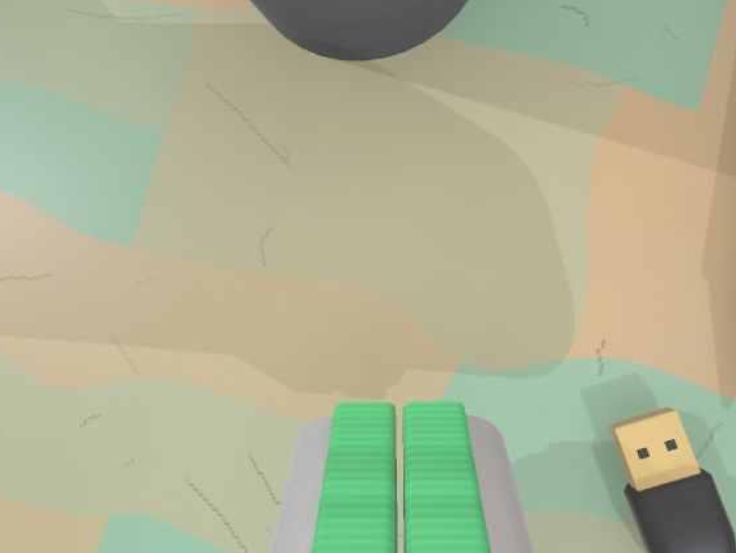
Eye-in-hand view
Q1. I want the depth gap: how far behind the plug at (675, 501) is the surface at (282, 171)? Roughly is fine.
A1. 1 inch.

Q2. depth from camera for the surface at (635, 539)
Roughly is fine.
A2. 4 inches.

Q3. Depth to the surface at (169, 160), please. Roughly is fine.
A3. 5 inches.

Q4. Please tell me the depth of the surface at (658, 74) as seen from the camera. Roughly is fine.
A4. 5 inches.

Q5. Quick one: depth of the surface at (307, 287)? Roughly is fine.
A5. 5 inches.

